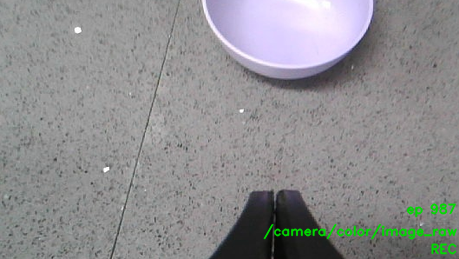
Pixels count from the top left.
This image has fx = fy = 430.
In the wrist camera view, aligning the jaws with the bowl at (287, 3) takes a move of 13mm to the right and 25mm up.
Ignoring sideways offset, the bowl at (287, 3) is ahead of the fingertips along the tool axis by 297mm.
